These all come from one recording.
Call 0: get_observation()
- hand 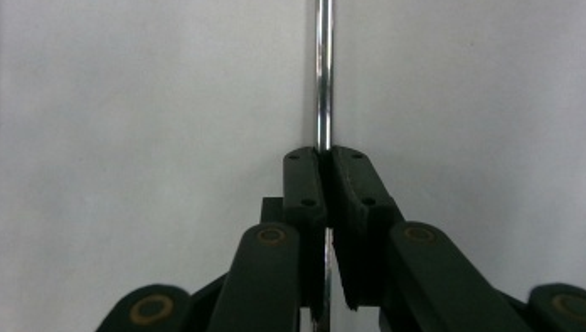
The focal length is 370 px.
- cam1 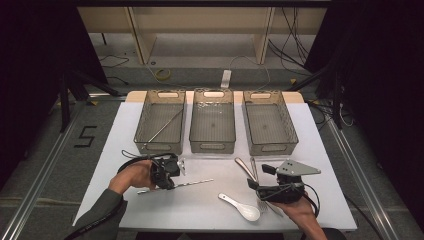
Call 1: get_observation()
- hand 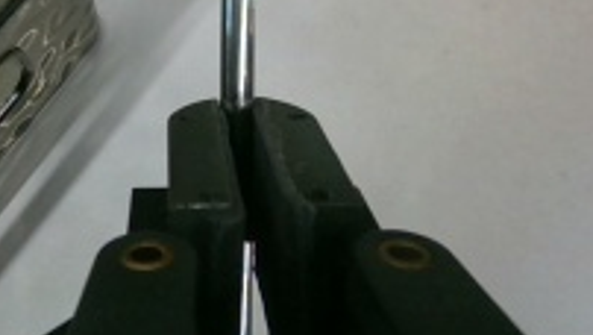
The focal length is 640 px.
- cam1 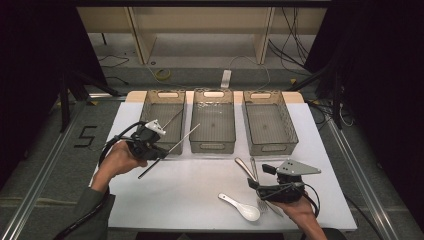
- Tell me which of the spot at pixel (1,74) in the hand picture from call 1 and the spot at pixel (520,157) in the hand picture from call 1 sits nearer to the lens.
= spot at pixel (1,74) in the hand picture from call 1
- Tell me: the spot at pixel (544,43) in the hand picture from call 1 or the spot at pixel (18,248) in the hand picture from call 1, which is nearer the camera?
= spot at pixel (18,248) in the hand picture from call 1
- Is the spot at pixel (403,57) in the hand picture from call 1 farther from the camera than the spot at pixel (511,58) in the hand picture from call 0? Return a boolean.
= True
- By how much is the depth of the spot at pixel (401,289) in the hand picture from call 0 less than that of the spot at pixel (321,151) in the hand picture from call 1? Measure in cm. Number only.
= 2.4
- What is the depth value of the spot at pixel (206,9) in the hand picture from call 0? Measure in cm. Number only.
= 9.9
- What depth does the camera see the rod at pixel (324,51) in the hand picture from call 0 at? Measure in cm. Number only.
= 10.2
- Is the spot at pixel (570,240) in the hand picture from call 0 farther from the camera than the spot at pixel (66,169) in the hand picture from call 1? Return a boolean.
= False
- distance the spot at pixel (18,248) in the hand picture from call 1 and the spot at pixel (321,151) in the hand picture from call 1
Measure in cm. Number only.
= 15.0
